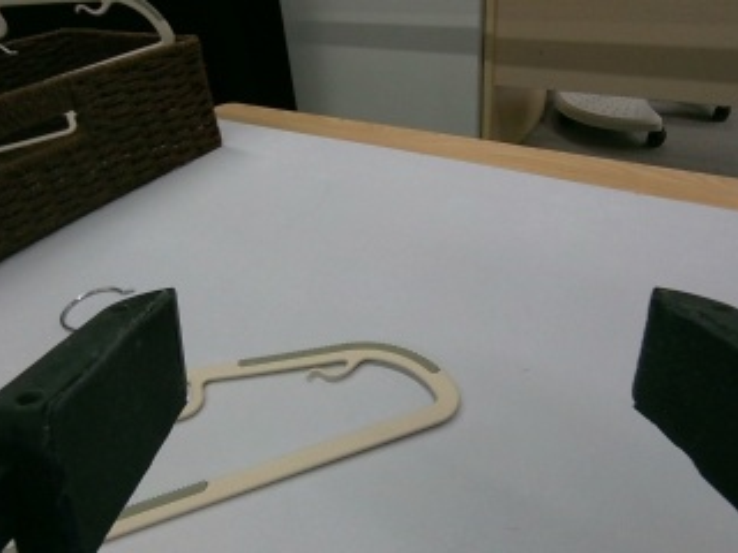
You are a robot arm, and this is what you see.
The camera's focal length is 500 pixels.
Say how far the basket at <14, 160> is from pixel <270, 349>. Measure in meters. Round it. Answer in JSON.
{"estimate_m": 0.29}
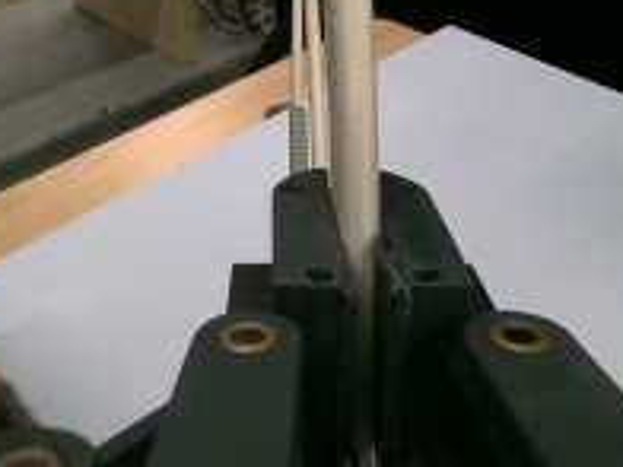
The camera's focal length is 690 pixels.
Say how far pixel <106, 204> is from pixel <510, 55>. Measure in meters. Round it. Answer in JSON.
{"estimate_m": 0.46}
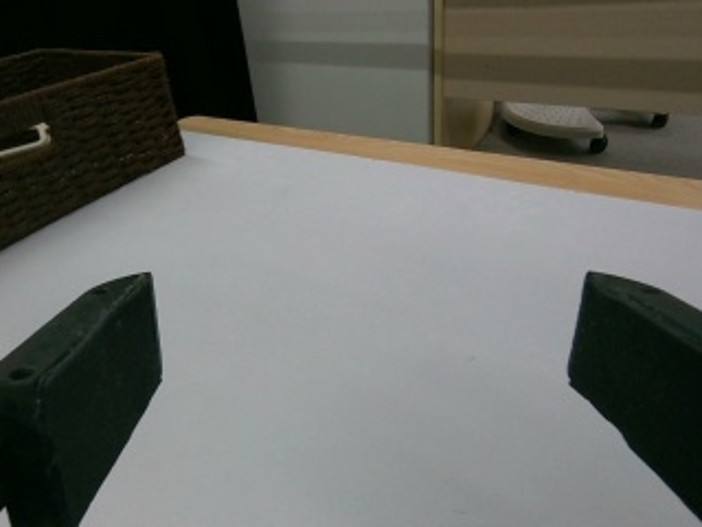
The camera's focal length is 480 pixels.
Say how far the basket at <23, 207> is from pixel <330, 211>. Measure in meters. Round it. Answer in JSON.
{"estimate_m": 0.29}
